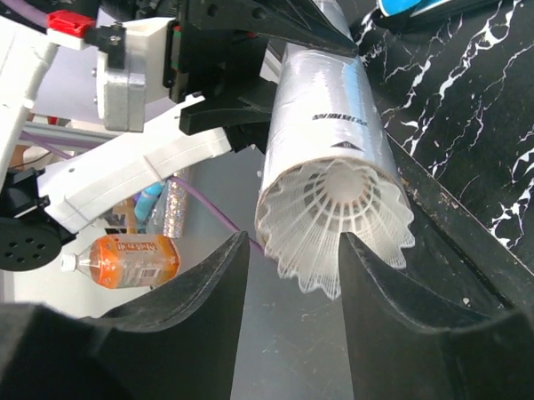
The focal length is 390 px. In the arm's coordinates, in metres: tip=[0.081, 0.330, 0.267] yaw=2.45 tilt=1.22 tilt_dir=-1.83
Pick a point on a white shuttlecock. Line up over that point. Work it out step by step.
White shuttlecock: at (329, 199)
Where the gripper would land: (526, 248)
Error right in the picture: about -0.009 m
Error up in the picture: about 0.021 m
Picture right, in the arm's axes = (cos(yaw), sin(yaw)) = (cos(2.45), sin(2.45)) = (-0.770, 0.638)
Picture up, in the arm's axes = (-sin(yaw), cos(yaw)) = (-0.638, -0.770)
Move = error right * picture right + error up * picture up = -0.009 * (-0.770, 0.638) + 0.021 * (-0.638, -0.770) = (-0.006, -0.022) m
Goal = tip + move = (0.081, 0.330) + (-0.006, -0.022) = (0.075, 0.308) m
Length of the move = sqrt((-0.006)^2 + (-0.022)^2) = 0.023 m
Lined up to begin with (within 0.02 m)? 0.023 >= 0.02, so no
